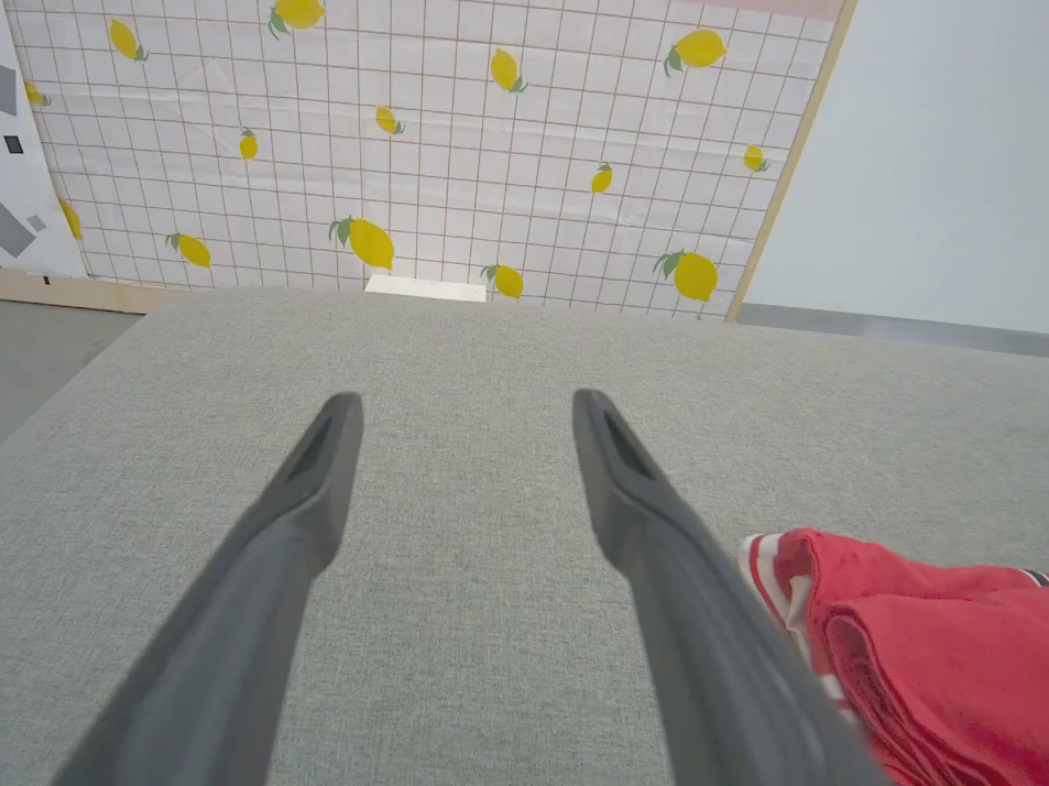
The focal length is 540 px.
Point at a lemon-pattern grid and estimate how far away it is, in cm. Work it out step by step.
Location: (522, 143)
Opposite edges: (36, 120), (785, 162)
Size in pixels = sqrt((785 - 36)^2 + (162 - 120)^2) = 750 px
Actual size: about 126.8 cm
Distance from the camera = focal length * actual size / size in pixels = 540 * 126.8 / 750 = 91.3 cm
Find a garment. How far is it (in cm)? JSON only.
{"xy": [982, 661], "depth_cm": 19.1}
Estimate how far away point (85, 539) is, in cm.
25.8
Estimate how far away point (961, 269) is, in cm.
111.7
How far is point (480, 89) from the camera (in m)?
0.833
